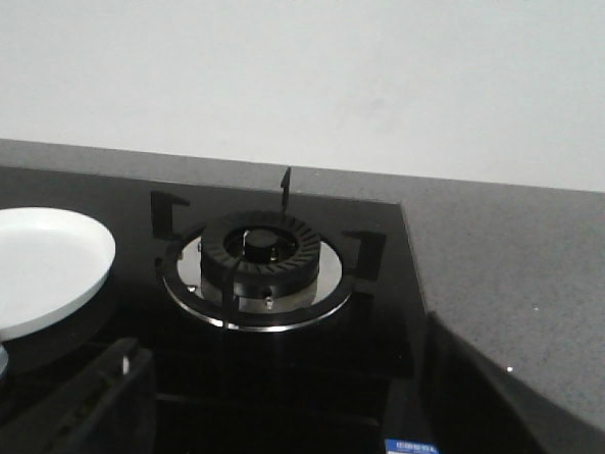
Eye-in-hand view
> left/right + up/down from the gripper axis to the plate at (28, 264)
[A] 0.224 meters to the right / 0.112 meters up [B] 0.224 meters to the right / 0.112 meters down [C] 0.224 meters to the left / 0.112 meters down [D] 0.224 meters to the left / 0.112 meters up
C
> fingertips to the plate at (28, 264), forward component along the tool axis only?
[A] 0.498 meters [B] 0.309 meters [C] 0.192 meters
B
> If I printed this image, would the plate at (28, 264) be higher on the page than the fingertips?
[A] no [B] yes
B
